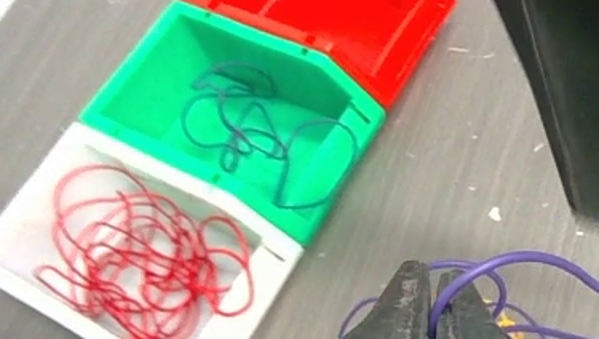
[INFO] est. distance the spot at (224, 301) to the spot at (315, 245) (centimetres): 8.7
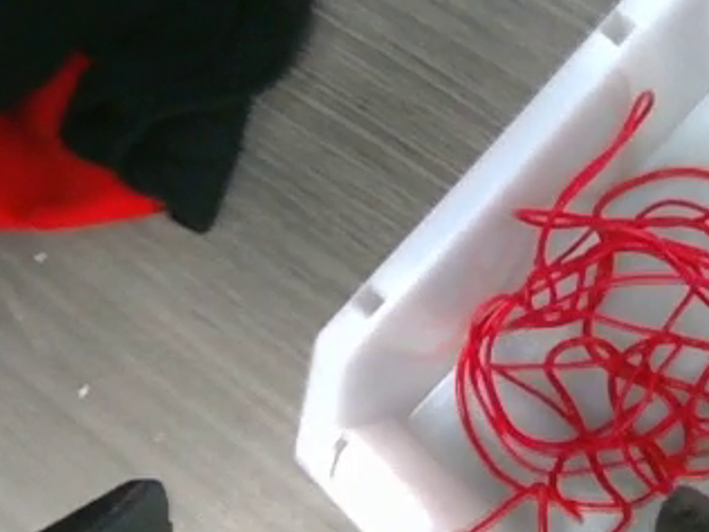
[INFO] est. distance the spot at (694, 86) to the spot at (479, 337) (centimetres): 9.6
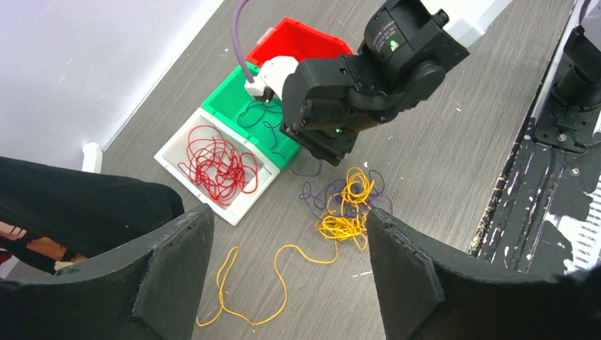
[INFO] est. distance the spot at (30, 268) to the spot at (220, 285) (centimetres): 40.0
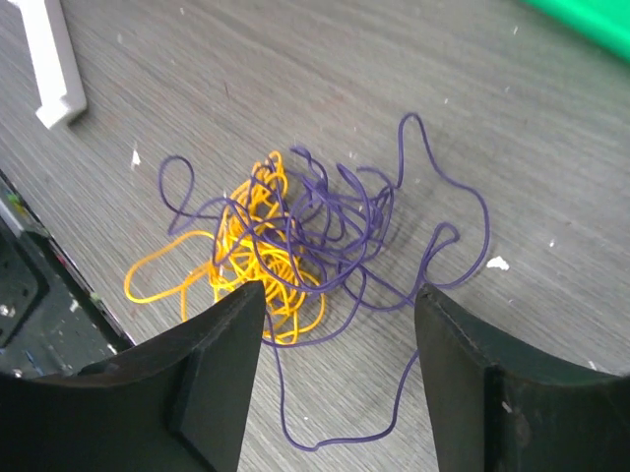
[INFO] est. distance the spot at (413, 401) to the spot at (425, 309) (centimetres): 11.0
